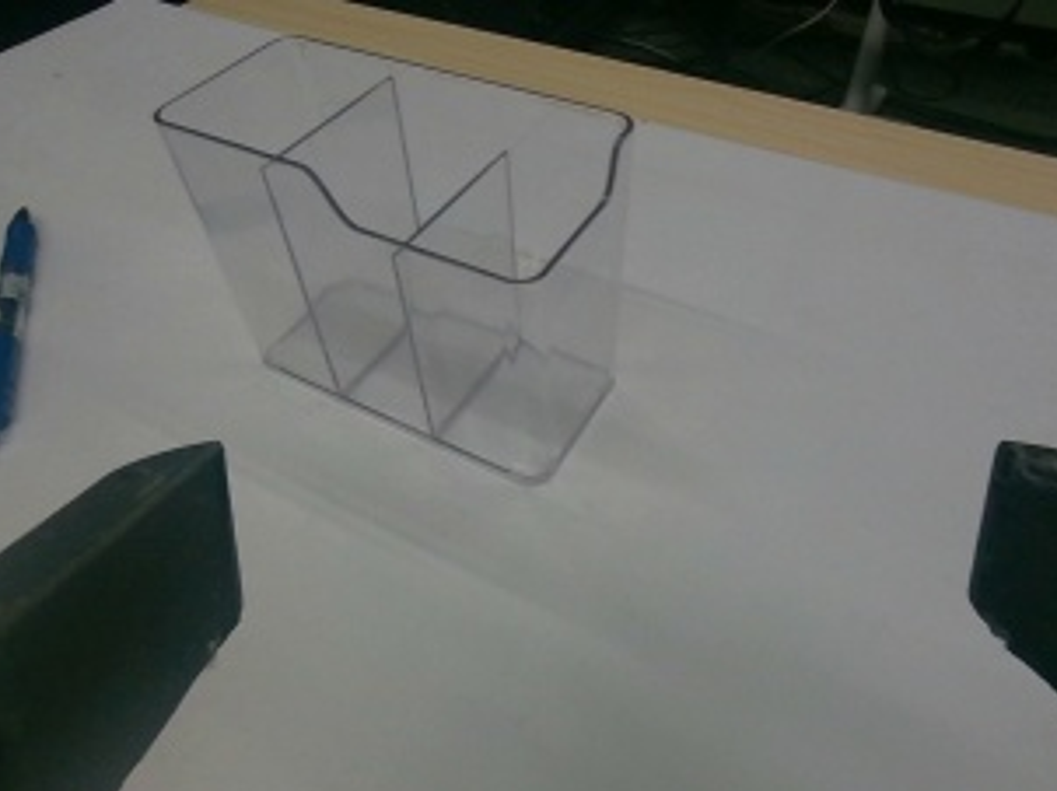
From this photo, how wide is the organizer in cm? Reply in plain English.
Just about 13.2 cm.
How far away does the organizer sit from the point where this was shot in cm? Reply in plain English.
Close to 25.2 cm.
